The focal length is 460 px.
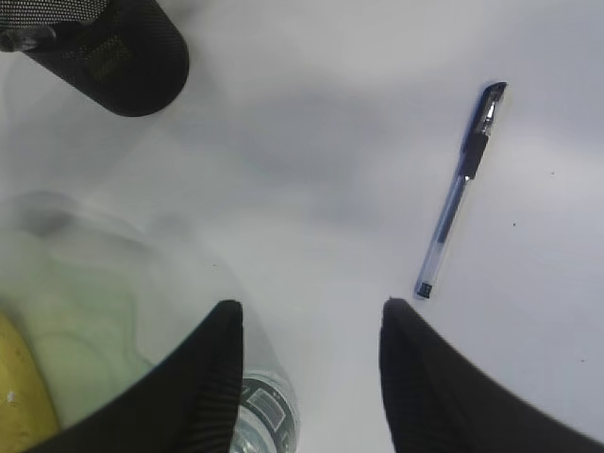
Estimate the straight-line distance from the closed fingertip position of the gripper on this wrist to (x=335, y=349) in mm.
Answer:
196

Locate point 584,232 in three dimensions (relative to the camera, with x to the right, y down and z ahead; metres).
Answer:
(0.179, 0.013, 0.297)

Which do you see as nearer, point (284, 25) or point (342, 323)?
point (342, 323)

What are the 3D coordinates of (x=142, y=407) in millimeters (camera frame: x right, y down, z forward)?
(-25, 30, 73)

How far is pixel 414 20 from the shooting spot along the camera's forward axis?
0.33 meters

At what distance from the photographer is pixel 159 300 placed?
32.6 cm

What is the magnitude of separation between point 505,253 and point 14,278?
343mm

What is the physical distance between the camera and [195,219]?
1.085 feet

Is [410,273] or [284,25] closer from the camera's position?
[410,273]

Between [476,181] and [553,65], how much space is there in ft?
0.31

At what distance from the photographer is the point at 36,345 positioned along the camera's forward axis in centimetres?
32.6

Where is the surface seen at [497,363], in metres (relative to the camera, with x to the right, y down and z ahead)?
(0.122, 0.095, 0.294)

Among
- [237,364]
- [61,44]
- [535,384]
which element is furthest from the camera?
[535,384]

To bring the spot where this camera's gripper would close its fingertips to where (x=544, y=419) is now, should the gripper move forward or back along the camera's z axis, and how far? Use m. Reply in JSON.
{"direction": "back", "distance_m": 0.051}

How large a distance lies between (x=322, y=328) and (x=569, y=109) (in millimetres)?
218

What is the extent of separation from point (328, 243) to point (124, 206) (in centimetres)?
15.2

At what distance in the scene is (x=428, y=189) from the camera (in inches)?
12.33

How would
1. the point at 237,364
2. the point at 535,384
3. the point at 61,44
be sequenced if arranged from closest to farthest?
the point at 237,364 < the point at 61,44 < the point at 535,384

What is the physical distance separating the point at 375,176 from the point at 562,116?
0.419ft

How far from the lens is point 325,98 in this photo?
332mm

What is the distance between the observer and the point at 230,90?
34.1 cm

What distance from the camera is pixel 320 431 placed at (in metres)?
0.30

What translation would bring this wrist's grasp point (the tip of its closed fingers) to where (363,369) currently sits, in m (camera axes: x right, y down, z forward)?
(0.037, 0.071, 0.182)

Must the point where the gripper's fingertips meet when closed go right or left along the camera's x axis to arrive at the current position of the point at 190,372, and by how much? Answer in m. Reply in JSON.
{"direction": "left", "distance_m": 0.022}

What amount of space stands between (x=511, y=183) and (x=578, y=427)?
0.506 feet

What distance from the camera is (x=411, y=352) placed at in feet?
0.30

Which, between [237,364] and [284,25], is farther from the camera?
[284,25]
